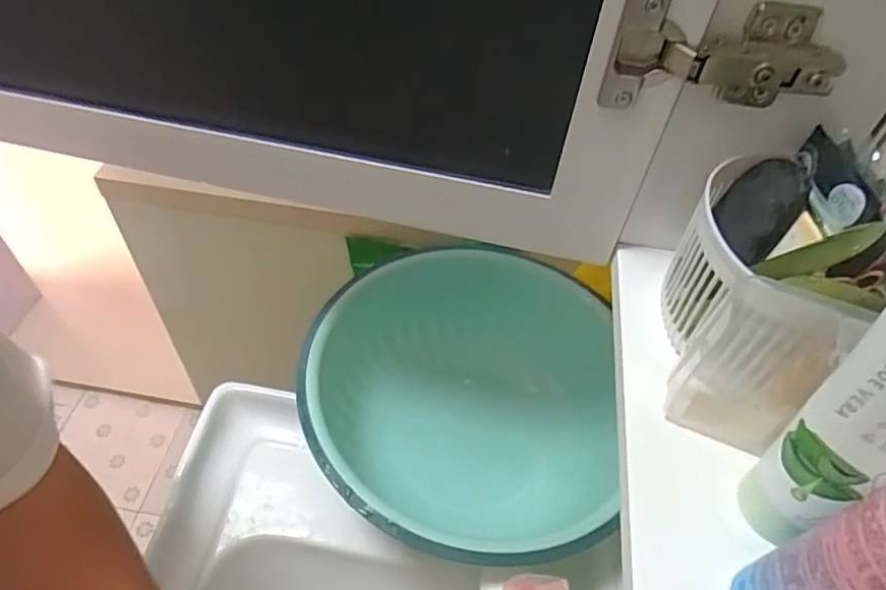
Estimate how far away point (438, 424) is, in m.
0.536
